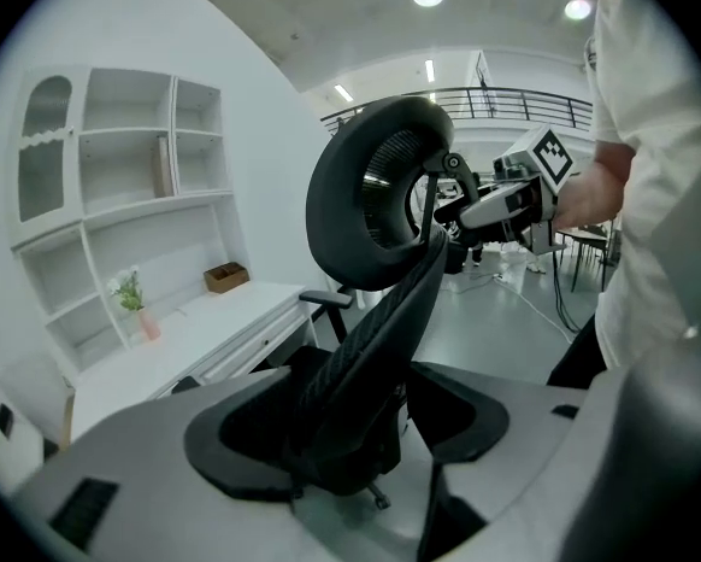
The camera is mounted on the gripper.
<question>In this picture, how far from the camera is the spot at pixel <201, 195>? [centimetres] No need to be exact. Answer in JSON.</question>
<answer>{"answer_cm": 65}</answer>
<question>Range to the spot at pixel <319, 127>? [centimetres] No need to be exact. Answer in JSON.</question>
<answer>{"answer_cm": 175}</answer>
<question>Does the spot at pixel <453, 276> lie beyond 100 cm of the camera? Answer in JSON.</question>
<answer>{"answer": true}</answer>
<question>What's the spatial distance between the spot at pixel <319, 127> and the spot at pixel <453, 276>? [centimetres] No need to be exact. Answer in JSON.</question>
<answer>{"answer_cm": 275}</answer>
<question>Depth reading at the spot at pixel <288, 209>? [centimetres] No need to be exact. Answer in JSON.</question>
<answer>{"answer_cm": 140}</answer>
<question>The spot at pixel <496, 273> or the spot at pixel <188, 168>: which one is nearer the camera? Answer in JSON.</question>
<answer>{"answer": "spot at pixel <188, 168>"}</answer>
